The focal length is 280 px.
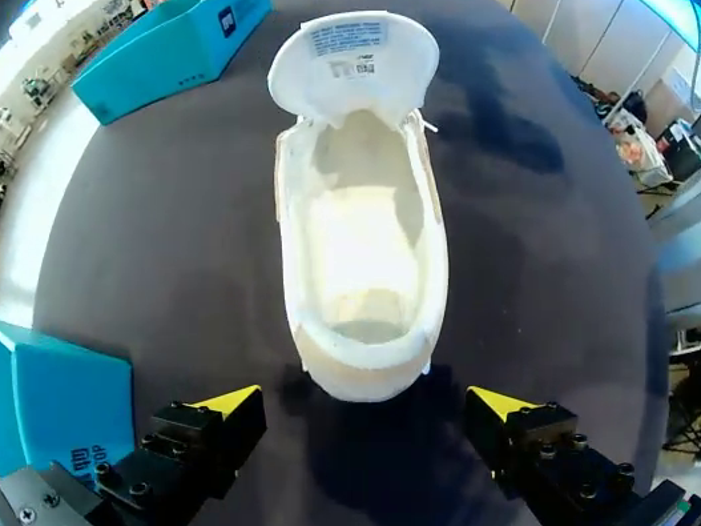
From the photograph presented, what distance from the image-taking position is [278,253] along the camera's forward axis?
233 millimetres

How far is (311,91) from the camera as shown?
12.2 centimetres

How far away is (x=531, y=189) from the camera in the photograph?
0.802 feet

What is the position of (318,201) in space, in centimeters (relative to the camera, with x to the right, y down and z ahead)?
(-2.5, -4.8, 21.8)

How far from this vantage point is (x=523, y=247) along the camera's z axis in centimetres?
22.4

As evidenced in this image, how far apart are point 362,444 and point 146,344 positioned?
0.218 metres

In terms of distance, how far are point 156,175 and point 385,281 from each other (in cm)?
30.7

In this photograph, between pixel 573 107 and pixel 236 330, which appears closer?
pixel 236 330

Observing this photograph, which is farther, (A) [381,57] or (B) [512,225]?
(B) [512,225]

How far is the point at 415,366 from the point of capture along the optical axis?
0.320 feet

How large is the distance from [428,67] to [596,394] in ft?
0.996

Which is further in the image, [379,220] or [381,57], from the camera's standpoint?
[379,220]

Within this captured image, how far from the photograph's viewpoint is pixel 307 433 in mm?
184

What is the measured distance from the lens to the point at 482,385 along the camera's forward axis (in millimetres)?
188

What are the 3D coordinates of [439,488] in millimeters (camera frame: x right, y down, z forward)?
(69, 177, 162)

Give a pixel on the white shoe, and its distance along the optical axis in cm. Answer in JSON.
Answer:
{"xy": [362, 225], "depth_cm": 22.2}

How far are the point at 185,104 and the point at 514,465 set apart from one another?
19.82 inches

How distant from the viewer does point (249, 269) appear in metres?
0.230
